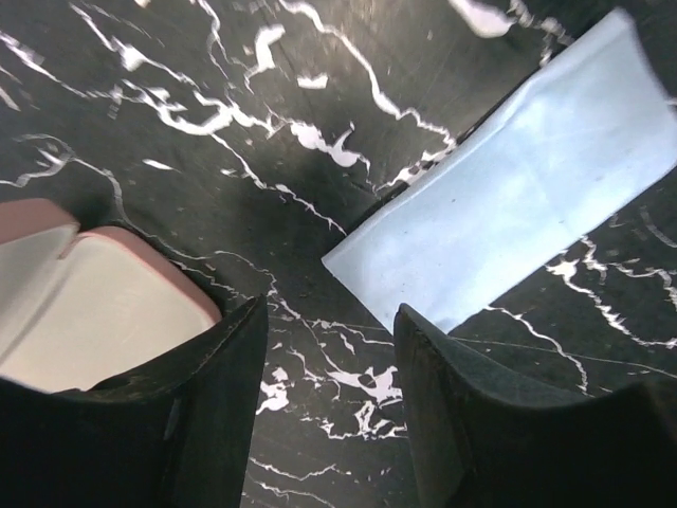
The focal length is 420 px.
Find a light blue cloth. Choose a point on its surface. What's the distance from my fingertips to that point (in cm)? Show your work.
Where the fingertips would meet: pixel (325, 309), depth ≈ 14.9 cm
Light blue cloth: pixel (579, 142), depth ≈ 16.2 cm
Ahead = object depth - fingertip depth = 16.2 - 14.9 = 1.3 cm
Right of the fingertips ≈ 10.0 cm
Down from the fingertips ≈ -6.4 cm
Straight-line distance = √(ahead² + right² + down²) = √(1.3² + 10.0² + (-6.4)²) = 11.9 cm
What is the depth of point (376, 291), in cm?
18.2
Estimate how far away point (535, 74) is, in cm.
15.5
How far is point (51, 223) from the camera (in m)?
0.138
